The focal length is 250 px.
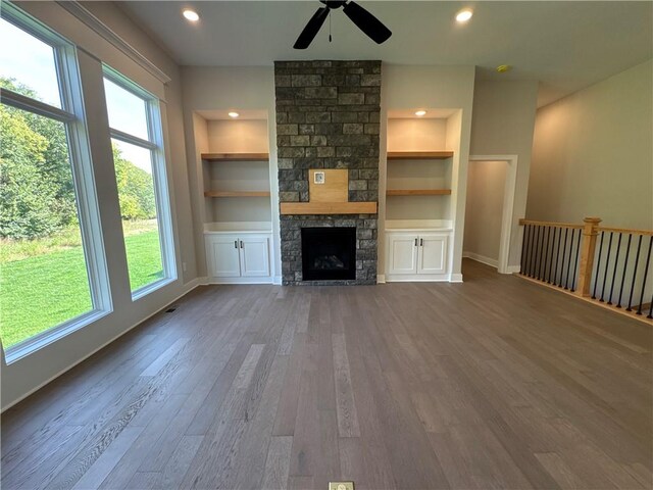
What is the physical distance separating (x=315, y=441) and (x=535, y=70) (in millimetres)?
5740

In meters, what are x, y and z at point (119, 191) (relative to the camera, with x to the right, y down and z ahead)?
(-2.24, -0.58, 2.70)

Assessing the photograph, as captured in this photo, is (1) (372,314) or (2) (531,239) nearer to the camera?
(1) (372,314)

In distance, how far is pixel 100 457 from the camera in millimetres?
1289

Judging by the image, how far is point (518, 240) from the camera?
4.65m

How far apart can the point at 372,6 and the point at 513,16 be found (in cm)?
162

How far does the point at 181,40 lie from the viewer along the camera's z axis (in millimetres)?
3145

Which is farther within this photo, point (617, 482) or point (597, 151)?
point (597, 151)

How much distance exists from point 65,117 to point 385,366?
3.38 metres

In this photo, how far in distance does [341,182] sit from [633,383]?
3517 mm

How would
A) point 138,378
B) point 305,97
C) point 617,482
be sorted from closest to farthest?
point 617,482 → point 138,378 → point 305,97

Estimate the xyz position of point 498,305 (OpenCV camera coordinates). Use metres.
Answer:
(2.23, 0.79, 3.23)

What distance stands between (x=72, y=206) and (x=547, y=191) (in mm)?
7809

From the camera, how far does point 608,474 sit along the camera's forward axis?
118 centimetres

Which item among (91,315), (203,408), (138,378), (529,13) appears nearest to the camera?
(203,408)

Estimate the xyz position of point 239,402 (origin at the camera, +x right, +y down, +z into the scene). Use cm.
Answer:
(-58, 105, 165)

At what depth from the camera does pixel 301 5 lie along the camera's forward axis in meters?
2.61

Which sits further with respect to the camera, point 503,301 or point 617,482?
point 503,301

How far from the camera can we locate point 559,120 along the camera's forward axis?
5.13 m

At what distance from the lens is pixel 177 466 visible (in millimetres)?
1240

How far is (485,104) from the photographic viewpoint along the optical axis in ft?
14.2

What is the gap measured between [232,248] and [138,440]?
9.94ft

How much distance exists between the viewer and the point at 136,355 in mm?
2209
